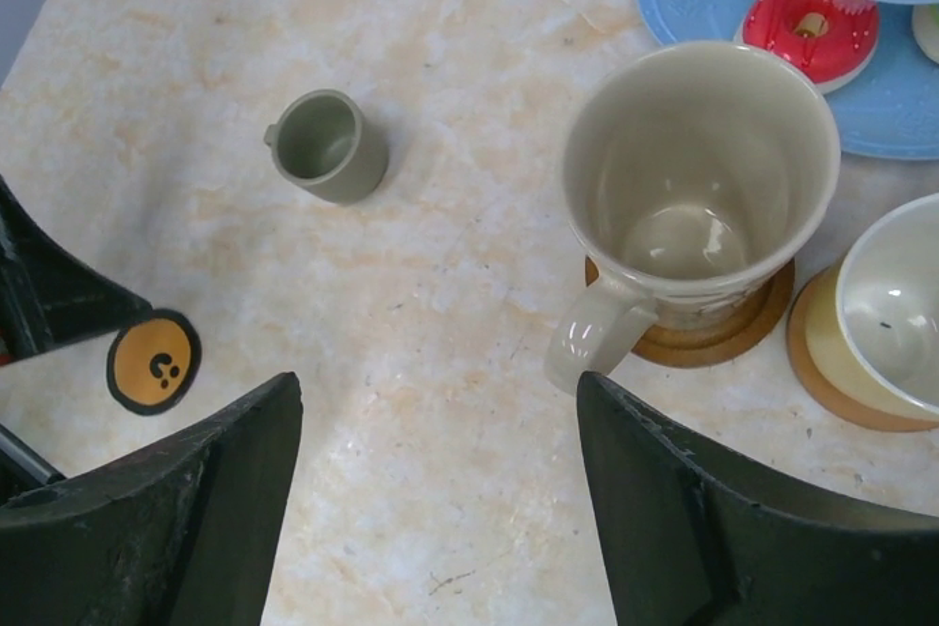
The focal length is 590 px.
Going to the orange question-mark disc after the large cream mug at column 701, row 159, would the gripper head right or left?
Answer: left
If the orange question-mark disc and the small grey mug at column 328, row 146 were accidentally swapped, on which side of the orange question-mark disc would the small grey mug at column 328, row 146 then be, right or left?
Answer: left
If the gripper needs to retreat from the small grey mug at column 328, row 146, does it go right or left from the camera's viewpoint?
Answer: right
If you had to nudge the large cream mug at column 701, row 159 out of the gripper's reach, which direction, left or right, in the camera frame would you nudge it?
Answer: right
